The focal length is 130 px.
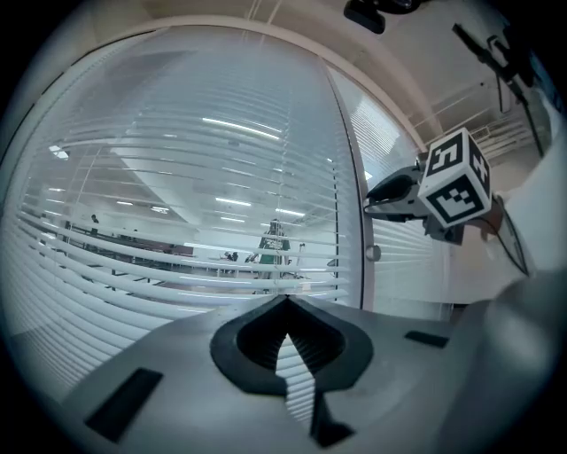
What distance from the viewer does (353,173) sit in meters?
0.271

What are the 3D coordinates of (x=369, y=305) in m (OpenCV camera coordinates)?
(0.163, 0.151, 0.209)

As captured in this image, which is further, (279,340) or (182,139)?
(182,139)

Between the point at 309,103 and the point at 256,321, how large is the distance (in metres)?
0.469

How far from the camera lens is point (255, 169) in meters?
0.208

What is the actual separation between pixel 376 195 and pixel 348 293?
19.6 centimetres

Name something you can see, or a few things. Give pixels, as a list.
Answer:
- blinds (177,223)

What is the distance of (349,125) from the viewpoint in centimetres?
30.3

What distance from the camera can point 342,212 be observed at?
0.256m

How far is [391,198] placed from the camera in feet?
0.708

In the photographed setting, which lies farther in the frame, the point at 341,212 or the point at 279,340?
the point at 341,212

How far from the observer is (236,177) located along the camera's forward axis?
0.195 m

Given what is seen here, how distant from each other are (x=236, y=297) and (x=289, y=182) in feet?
0.650

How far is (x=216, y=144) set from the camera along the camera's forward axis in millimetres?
188

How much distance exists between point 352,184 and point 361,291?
0.218m

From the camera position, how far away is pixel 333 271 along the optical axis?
0.218 meters

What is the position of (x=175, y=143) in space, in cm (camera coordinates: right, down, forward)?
(-17.7, -13.7, 16.1)

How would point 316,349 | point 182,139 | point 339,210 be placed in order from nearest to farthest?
point 316,349
point 182,139
point 339,210
